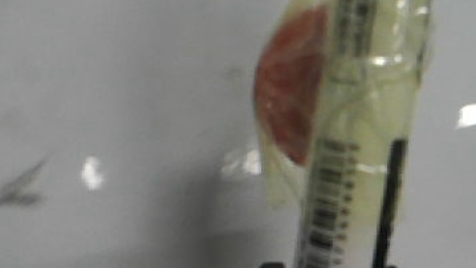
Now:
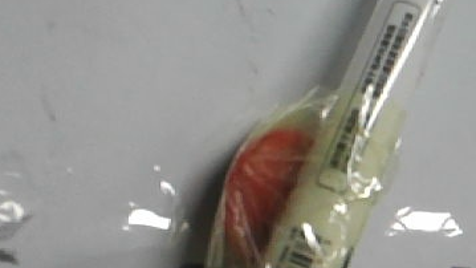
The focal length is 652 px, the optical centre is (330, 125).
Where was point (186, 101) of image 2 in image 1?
[157, 39]
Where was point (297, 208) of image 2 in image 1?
moved
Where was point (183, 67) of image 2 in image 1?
[147, 8]
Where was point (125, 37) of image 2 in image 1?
out of view
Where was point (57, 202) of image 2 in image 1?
[62, 149]
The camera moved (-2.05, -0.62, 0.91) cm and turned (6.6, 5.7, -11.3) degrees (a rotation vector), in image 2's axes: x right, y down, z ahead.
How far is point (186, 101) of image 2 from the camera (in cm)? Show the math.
In image 1: (157, 39)
Lens distortion: small
Corrected for the turn = (157, 39) rotated by (-6.6, -5.7, 11.3) degrees = (102, 74)
Shift in x = 102 − 186 = -84 px
Pixels from centre = 102 − 330 = -228 px
Depth = (focal length × move right − pixels from centre × move ahead) / shift = (652 × (-2.05) − (-228) × 0.91) / (-84) = (-1336.6 − (-207.48)) / (-84) = -1129.12 / (-84) = 13.4 cm
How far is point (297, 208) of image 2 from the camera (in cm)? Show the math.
In image 1: it moved, so can't triangulate
Estimated depth ≈ 11.9 cm
